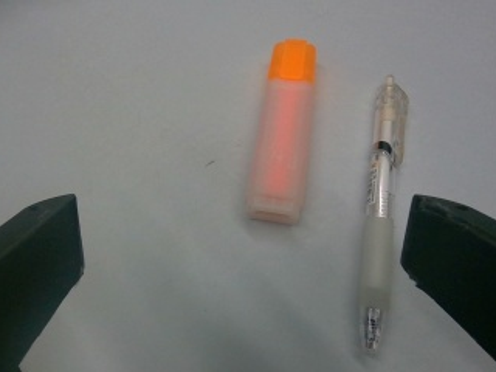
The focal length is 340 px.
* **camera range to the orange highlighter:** 16.4 cm
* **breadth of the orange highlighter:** 2.6 cm
